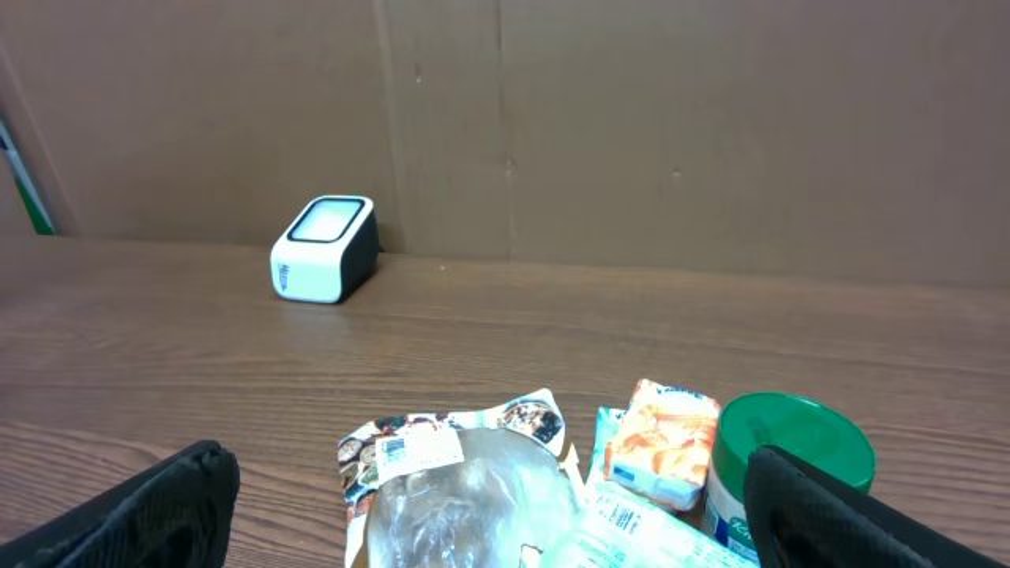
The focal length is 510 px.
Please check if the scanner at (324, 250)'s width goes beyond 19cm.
No
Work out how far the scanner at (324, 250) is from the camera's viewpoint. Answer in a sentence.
In camera coordinates, the scanner at (324, 250) has a depth of 55.9cm.
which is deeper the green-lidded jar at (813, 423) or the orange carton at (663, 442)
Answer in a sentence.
Seen from the camera, of the green-lidded jar at (813, 423) and the orange carton at (663, 442) the further one is the orange carton.
